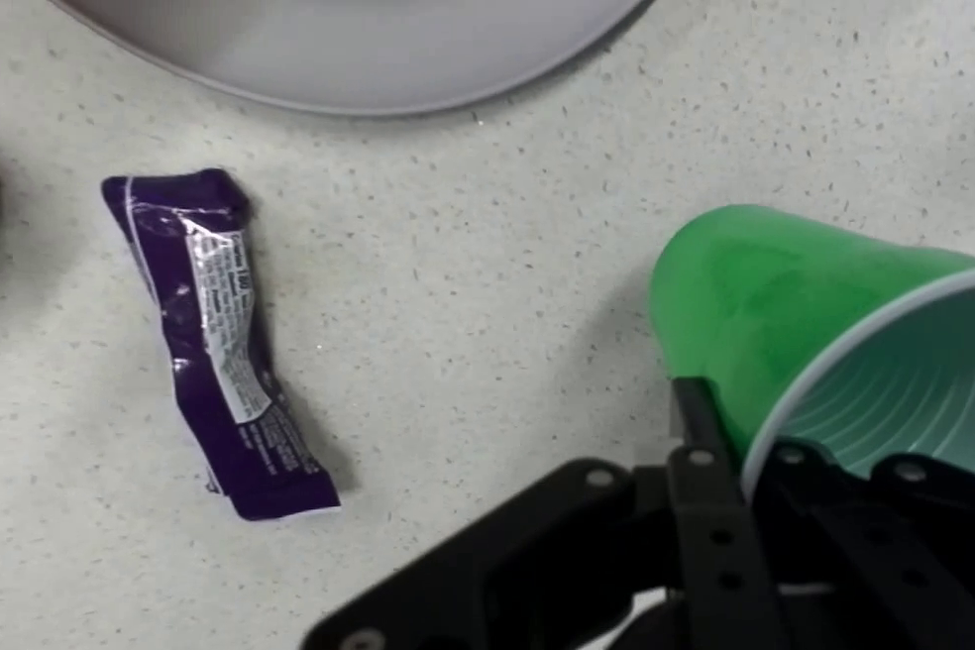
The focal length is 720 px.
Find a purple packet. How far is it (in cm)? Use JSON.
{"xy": [177, 211], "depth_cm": 24.8}
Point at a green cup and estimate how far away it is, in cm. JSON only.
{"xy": [957, 379], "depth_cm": 18.3}
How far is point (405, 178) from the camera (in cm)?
27.0
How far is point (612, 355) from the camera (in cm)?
31.8
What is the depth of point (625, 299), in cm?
30.6
